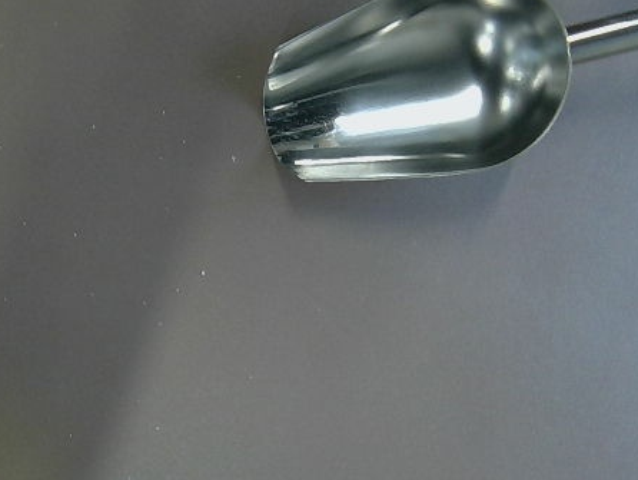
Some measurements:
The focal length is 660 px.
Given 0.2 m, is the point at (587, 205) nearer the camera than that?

Nope.

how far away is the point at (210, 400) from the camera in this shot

0.351 m.

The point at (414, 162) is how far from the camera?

0.339 m.

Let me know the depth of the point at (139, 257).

0.347 m.

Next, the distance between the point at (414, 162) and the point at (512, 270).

0.085 m.

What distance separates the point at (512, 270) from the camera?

0.367 m.

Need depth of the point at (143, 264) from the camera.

0.347 m.

